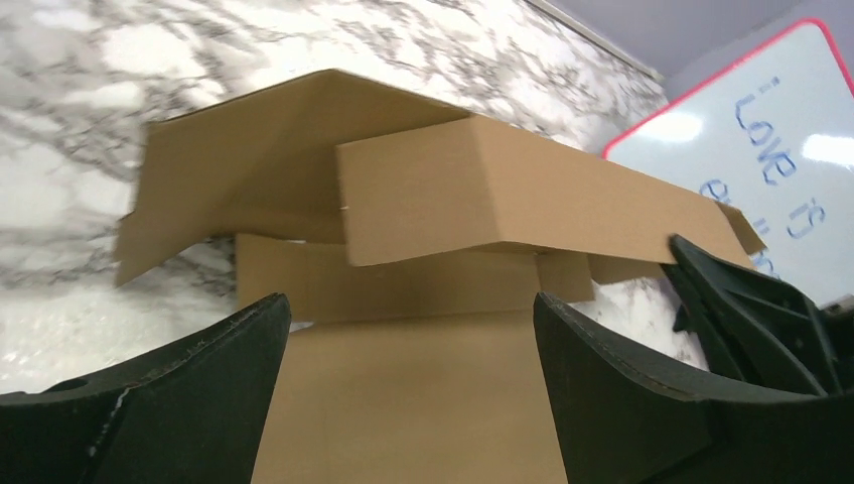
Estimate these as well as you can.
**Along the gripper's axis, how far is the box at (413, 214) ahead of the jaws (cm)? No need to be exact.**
The box at (413, 214) is 4 centimeters ahead.

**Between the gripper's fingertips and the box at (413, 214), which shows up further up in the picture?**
The box at (413, 214) is further up in the picture.

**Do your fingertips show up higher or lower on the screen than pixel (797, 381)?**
In the camera image, the fingertips appear higher than pixel (797, 381).

